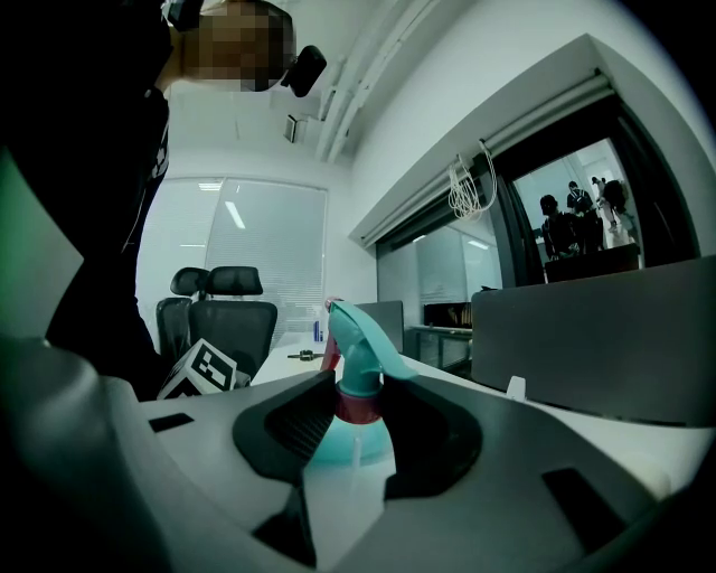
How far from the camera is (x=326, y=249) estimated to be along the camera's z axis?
1.743 meters

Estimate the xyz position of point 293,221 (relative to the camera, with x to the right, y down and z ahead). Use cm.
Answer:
(-68.9, -71.1, 164.8)

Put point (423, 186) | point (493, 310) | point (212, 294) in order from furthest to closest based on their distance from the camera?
1. point (423, 186)
2. point (212, 294)
3. point (493, 310)

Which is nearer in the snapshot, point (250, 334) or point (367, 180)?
point (250, 334)

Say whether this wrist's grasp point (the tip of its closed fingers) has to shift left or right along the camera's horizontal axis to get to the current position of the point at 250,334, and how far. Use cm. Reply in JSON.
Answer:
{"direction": "left", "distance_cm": 60.1}

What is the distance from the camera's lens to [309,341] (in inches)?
42.69

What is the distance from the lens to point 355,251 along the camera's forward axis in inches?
72.84

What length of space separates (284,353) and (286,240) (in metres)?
1.220

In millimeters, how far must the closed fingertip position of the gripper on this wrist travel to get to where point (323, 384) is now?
25

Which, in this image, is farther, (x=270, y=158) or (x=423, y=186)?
(x=270, y=158)

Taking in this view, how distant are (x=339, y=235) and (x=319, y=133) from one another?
132.8cm

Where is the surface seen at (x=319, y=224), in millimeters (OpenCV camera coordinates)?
(-430, -695, 1741)

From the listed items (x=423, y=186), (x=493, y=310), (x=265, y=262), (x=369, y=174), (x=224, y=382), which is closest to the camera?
(x=224, y=382)

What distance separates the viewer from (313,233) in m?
1.716

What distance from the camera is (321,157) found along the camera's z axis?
1.738m

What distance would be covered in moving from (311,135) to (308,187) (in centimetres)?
72.1

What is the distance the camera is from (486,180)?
0.639m

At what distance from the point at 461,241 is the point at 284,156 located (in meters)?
2.142

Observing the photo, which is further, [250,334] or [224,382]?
[250,334]

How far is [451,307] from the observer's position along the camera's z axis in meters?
1.453

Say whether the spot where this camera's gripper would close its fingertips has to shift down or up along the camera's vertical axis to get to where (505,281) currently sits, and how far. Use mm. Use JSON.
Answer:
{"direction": "up", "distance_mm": 83}

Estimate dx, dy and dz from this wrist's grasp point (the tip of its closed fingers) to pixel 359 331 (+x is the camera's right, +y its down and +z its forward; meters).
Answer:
(0.007, -0.028, -0.013)

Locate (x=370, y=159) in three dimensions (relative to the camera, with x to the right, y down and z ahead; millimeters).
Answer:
(110, -1206, 1355)

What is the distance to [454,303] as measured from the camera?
1421 mm

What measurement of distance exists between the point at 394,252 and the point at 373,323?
5.980 ft

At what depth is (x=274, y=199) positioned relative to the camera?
5.202ft

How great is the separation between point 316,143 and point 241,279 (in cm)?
199.1
